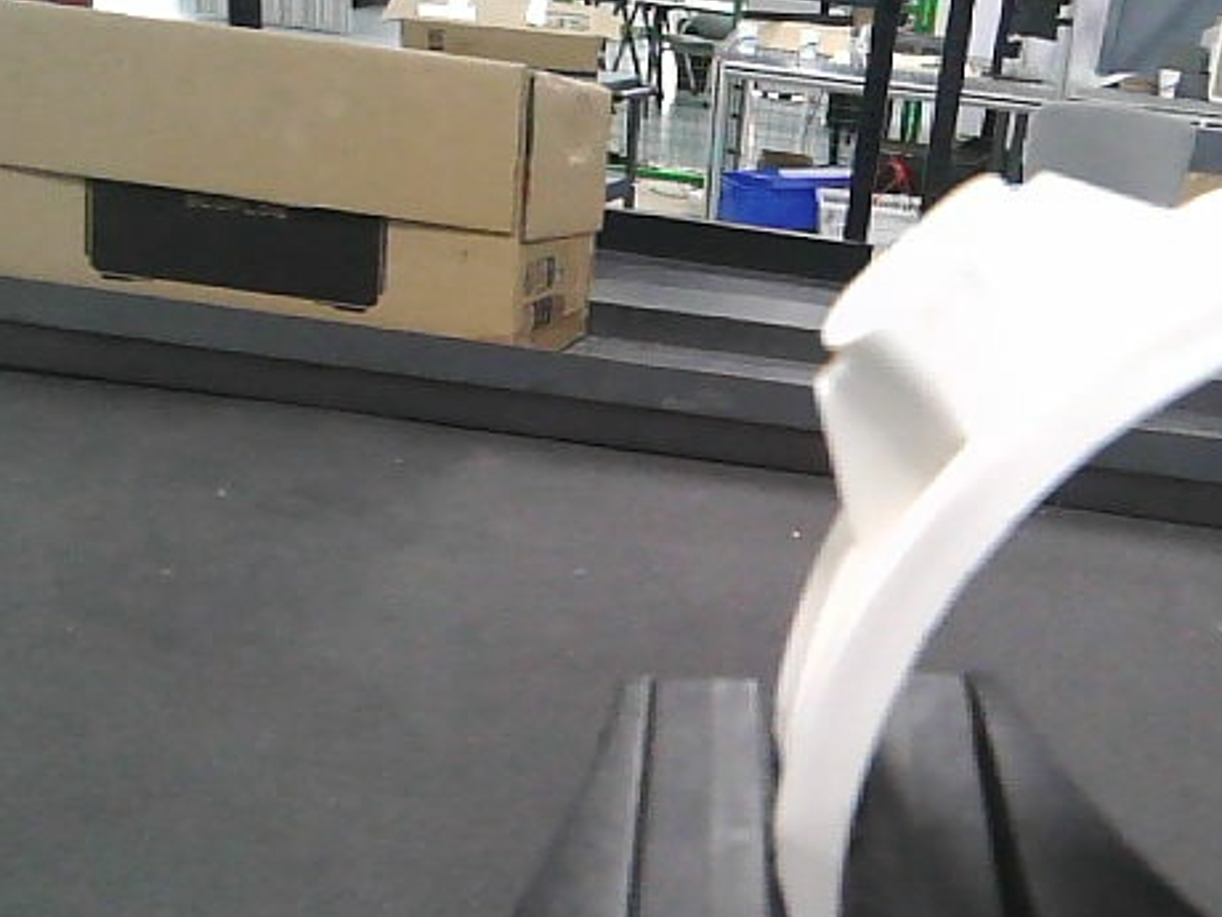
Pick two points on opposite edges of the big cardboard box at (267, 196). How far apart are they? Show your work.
Physical size ≈ 21.0 cm
Edge pixels: (253, 306), (289, 37)
Apparent size = sqrt((289 - 253)^2 + (306 - 37)^2) = 271 px
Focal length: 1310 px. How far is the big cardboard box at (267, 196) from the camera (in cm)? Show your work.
Distance from the camera = focal length * physical size / apparent size = 1310 * 21.0 / 271 = 101.5 cm
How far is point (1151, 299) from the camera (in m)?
0.08
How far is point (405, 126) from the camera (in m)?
1.00
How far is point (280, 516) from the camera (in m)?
0.89
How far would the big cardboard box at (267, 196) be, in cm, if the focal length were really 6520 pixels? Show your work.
Distance from the camera = focal length * physical size / apparent size = 6520 * 21.0 / 271 = 505.2 cm
